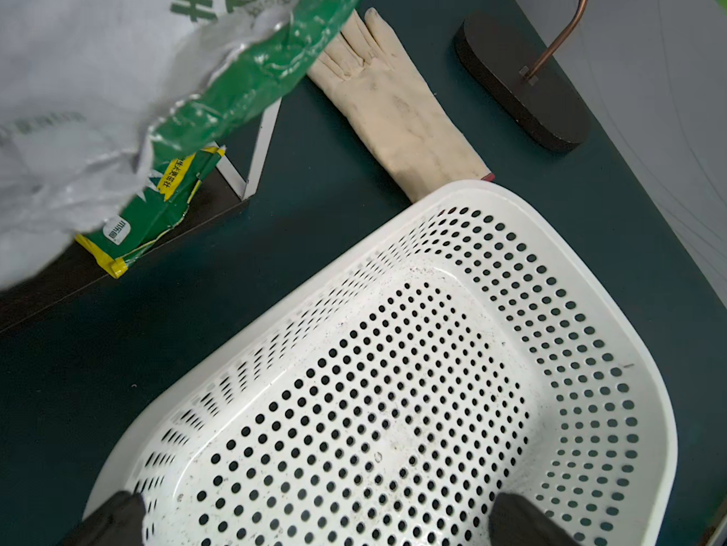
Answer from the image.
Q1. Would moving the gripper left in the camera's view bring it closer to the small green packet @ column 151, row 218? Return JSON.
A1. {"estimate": "yes"}

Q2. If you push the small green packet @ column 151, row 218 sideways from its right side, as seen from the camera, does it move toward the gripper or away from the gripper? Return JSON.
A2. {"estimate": "away from the gripper"}

